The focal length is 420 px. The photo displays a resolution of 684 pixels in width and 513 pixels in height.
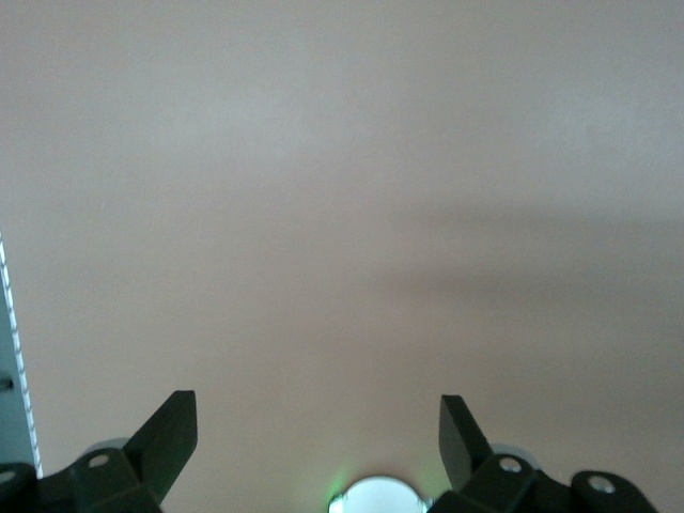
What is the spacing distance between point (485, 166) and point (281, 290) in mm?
362

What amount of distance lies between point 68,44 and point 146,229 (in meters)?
0.284

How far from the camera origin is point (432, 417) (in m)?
0.699

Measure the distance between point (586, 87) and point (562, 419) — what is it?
0.518m

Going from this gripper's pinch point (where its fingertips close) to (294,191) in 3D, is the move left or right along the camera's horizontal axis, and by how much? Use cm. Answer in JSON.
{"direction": "left", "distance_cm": 6.6}

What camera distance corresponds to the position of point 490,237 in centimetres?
62.2

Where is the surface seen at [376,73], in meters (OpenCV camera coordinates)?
(0.044, -0.263, 0.578)

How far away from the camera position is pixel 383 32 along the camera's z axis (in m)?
0.565

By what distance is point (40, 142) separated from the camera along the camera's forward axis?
63.3 centimetres

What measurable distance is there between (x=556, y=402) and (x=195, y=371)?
0.608 m

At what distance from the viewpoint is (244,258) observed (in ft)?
2.147

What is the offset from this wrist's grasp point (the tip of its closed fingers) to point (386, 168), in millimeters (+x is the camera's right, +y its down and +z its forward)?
(71, -198, 444)

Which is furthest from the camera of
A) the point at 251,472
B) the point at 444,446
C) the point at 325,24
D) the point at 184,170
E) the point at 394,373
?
the point at 251,472

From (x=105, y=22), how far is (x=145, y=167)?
205mm

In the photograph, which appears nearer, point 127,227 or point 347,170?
point 347,170

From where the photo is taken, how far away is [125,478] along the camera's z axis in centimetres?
9.7

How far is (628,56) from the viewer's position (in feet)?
1.811

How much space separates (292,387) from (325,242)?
0.259 metres

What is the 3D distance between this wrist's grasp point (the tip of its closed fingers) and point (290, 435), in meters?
0.618

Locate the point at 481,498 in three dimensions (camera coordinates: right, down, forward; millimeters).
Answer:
(30, 52, 89)

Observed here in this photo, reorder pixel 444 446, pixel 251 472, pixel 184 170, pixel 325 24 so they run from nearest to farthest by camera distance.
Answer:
pixel 444 446, pixel 325 24, pixel 184 170, pixel 251 472

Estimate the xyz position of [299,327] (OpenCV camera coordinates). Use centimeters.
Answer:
(-7.4, 10.8, 67.6)

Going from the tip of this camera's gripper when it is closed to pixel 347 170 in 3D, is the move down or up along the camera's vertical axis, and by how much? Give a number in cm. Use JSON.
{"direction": "up", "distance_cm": 19.6}

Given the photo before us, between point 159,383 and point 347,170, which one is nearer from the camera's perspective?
point 347,170

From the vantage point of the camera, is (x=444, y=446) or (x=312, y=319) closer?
(x=444, y=446)

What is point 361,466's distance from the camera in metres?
0.731

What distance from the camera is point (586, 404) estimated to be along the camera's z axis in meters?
0.675
